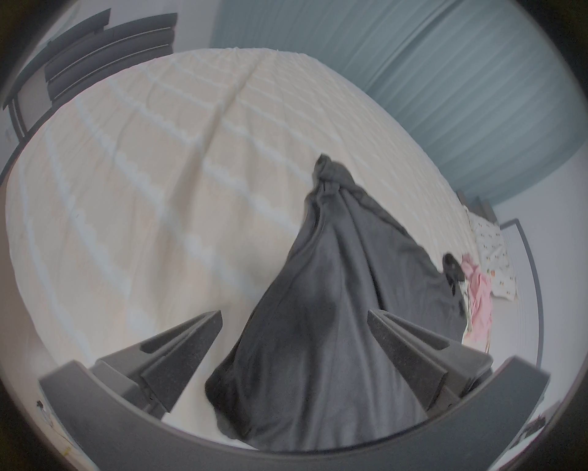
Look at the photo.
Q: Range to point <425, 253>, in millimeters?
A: 268 millimeters
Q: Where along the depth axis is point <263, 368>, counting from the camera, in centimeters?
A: 10.4 centimeters
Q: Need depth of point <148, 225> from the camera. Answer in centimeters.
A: 10.9 centimeters
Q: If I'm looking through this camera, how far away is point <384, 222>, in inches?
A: 9.1 inches
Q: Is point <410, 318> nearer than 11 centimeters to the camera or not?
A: no
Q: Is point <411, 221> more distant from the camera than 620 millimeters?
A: no
